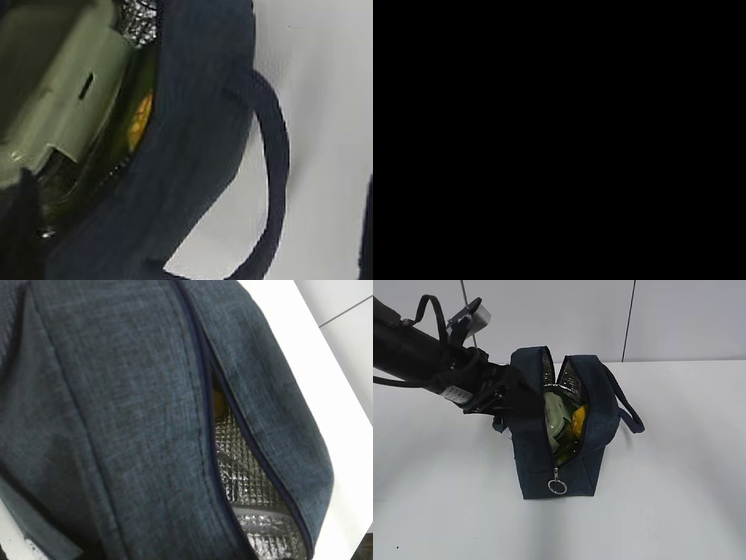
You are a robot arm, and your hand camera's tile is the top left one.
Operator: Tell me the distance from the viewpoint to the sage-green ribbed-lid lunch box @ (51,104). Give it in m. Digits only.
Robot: 0.373
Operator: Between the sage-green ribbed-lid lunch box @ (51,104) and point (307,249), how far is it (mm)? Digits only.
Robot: 216
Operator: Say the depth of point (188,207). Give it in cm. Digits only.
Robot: 32.8
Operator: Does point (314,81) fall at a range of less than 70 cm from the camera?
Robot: Yes.
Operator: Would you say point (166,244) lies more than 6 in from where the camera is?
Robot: Yes.
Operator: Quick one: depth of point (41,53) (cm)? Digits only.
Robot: 39.4
